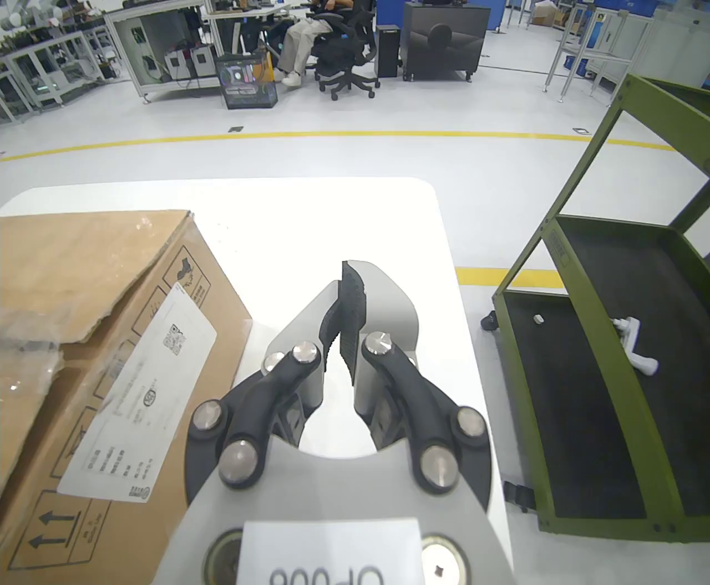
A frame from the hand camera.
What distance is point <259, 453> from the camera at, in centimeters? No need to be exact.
6cm

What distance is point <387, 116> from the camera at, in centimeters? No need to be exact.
230cm

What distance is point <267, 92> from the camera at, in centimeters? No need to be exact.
246cm

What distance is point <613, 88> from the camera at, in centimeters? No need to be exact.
292cm

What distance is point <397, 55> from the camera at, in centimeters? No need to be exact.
285cm

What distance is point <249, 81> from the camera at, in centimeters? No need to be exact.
240cm

